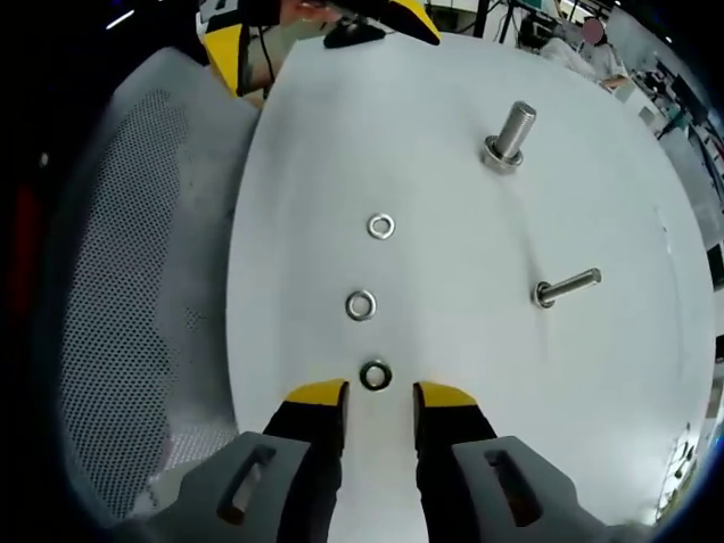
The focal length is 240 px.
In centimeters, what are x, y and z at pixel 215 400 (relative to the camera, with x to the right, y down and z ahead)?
(-11.4, 9.8, 14.2)

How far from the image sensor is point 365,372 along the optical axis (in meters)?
0.133

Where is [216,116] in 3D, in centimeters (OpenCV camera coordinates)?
(-14.7, -15.5, 17.3)

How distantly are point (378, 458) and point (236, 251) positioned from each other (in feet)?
0.571

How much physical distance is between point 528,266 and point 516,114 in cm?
11.0

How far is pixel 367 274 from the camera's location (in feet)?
0.494

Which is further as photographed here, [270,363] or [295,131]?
[295,131]

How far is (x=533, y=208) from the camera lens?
154 mm

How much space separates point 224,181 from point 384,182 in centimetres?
14.4

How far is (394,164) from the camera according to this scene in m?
0.174

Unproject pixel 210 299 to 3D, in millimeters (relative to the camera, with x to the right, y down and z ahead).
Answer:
(-120, 22, 163)

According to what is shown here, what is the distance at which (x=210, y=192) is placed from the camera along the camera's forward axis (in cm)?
17.3

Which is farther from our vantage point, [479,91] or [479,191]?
[479,91]

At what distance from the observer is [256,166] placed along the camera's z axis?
188mm

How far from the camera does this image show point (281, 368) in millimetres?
138

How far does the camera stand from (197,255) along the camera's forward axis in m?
0.159

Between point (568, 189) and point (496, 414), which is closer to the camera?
point (496, 414)

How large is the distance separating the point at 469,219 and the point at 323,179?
11.2 centimetres

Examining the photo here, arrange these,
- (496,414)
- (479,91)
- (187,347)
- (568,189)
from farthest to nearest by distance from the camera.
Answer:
1. (479,91)
2. (568,189)
3. (187,347)
4. (496,414)

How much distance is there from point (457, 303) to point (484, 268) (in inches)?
1.24

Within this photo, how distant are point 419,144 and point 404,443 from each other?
222mm

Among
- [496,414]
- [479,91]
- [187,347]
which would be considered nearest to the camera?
[496,414]

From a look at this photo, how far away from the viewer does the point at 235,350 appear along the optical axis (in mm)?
144
